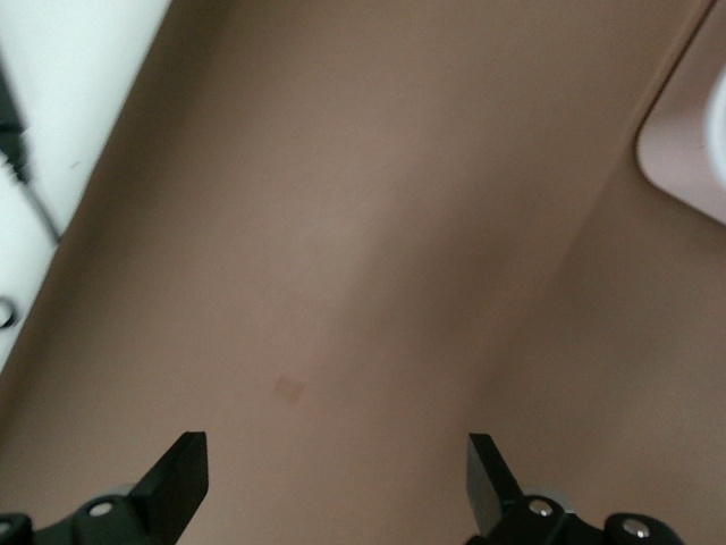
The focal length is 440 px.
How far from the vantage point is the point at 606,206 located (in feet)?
1.367

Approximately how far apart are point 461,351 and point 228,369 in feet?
0.779

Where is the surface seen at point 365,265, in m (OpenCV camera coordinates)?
(-0.001, -0.012, 0.434)

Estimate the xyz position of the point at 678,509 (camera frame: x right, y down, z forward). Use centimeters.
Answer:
(32.9, 24.4, 45.9)

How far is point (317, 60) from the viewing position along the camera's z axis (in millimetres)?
406

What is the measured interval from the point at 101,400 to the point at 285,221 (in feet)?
0.890

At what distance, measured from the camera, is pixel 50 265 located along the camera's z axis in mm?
439

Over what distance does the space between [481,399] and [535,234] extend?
17.3cm

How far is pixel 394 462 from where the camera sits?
45.8 centimetres

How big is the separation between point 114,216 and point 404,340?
313 millimetres

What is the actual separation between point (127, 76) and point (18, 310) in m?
0.256

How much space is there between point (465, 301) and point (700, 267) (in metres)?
0.229

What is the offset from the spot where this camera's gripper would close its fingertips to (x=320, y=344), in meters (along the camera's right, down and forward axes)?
(-0.036, 0.006, 0.281)

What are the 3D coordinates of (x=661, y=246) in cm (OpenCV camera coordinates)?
(28.5, -2.9, 42.1)

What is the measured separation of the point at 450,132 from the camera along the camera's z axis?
0.412 metres

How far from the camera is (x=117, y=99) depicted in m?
0.411

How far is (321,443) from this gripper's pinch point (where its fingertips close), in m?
0.317

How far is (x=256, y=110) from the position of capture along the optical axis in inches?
16.31

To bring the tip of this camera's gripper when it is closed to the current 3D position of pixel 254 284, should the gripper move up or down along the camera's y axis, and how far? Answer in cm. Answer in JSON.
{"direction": "up", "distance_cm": 5.5}

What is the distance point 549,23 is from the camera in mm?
395

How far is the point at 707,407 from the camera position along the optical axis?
44.5cm

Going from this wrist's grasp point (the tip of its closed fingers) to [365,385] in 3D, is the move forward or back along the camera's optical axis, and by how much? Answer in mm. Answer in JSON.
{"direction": "forward", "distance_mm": 285}
